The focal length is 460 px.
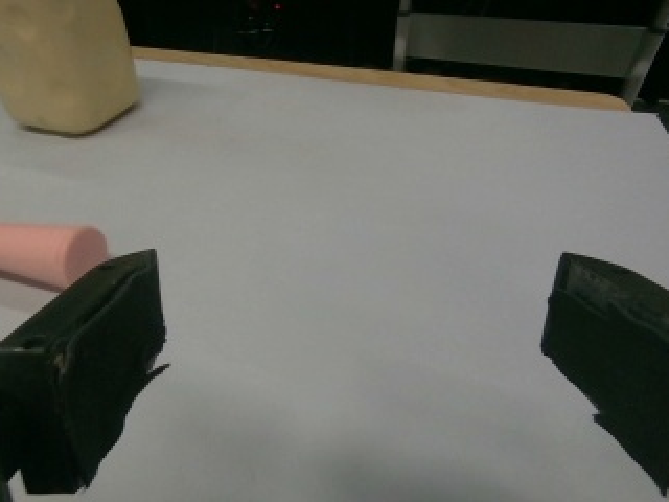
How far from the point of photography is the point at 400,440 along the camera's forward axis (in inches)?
6.40

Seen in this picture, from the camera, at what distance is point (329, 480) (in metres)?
0.151

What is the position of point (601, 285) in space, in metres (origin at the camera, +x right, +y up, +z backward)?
(0.045, -0.006, -0.079)

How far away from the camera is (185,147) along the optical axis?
32.2 centimetres

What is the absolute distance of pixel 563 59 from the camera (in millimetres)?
1523

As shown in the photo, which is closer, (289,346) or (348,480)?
(348,480)

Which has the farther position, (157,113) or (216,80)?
(216,80)

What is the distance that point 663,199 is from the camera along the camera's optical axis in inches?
11.02

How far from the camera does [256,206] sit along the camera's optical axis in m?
0.268

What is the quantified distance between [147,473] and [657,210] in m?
0.295

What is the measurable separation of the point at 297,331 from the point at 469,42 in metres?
1.647

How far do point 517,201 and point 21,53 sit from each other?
336 mm

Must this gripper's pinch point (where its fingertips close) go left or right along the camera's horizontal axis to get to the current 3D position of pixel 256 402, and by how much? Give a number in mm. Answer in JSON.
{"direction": "left", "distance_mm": 32}

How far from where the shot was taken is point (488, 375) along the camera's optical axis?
0.606ft

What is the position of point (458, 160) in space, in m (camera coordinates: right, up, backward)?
(0.084, 0.062, -0.313)

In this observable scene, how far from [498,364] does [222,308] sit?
121mm

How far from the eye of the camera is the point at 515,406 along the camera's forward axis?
174 mm

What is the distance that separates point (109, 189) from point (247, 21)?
1.751m

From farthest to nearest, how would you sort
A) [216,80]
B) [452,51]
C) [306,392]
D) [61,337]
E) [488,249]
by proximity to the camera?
1. [452,51]
2. [216,80]
3. [488,249]
4. [306,392]
5. [61,337]

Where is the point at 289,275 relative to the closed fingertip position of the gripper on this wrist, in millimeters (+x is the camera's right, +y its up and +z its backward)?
(-24, -3, -112)

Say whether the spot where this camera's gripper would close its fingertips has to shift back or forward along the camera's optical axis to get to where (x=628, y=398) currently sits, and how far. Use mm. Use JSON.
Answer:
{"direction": "back", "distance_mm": 38}

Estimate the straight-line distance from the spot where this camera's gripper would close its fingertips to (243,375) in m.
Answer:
0.088

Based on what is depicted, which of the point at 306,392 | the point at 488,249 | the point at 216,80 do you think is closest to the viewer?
the point at 306,392

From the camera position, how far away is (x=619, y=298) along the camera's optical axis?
0.247 feet

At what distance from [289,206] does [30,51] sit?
207 mm

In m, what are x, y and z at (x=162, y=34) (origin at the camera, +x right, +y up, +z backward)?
(-0.613, 0.768, -1.567)
